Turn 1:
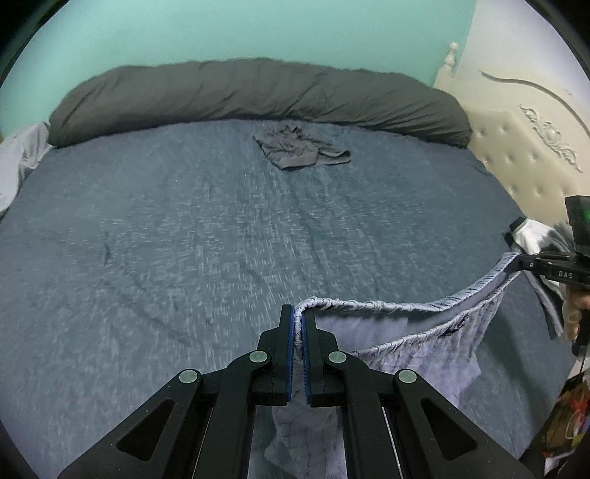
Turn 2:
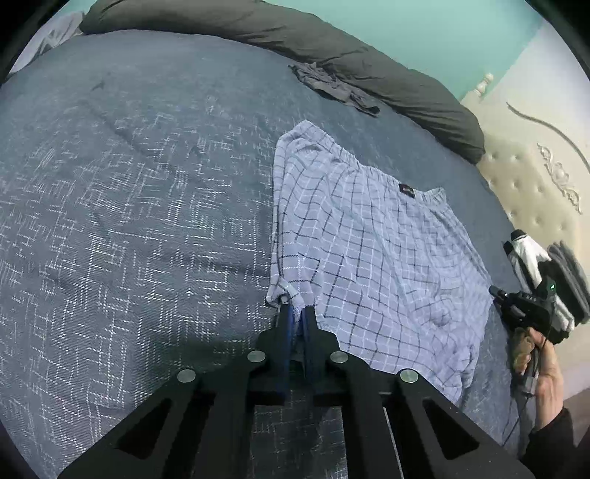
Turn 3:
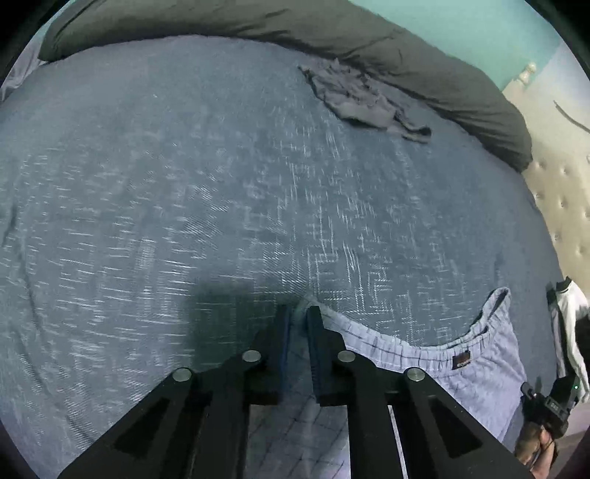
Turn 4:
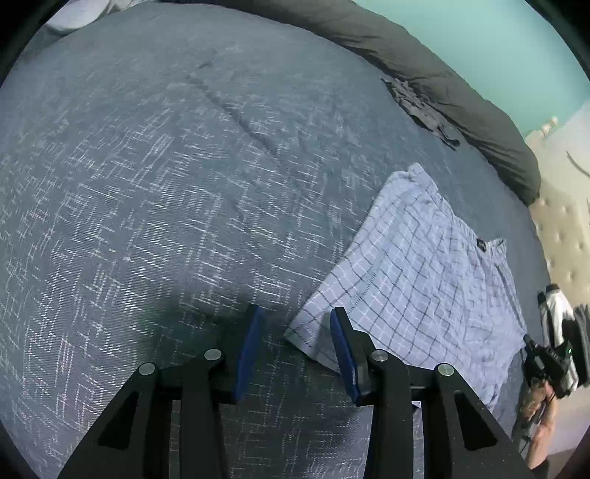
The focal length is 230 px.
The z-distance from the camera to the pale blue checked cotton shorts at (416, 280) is 0.177m.
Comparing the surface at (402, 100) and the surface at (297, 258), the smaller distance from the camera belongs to the surface at (297, 258).
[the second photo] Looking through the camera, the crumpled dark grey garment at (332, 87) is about 0.412m away.
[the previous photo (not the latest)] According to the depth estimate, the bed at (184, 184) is 0.146m from the camera.
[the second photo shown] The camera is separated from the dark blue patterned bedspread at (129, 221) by 0.111m.
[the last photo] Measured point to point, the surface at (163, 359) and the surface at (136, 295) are 0.035m apart.
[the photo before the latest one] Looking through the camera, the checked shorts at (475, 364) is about 0.152m away.
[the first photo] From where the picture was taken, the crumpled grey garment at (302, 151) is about 0.513m away.
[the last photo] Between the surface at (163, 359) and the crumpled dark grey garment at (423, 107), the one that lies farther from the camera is the crumpled dark grey garment at (423, 107).
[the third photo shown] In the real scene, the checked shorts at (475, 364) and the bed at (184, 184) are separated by 0.309m, point to point.
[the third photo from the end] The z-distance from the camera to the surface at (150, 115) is 0.157m.
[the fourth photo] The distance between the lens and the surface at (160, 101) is 0.141m.
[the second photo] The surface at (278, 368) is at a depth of 0.075m.
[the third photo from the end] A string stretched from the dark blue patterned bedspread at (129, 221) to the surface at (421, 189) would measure 0.399m.
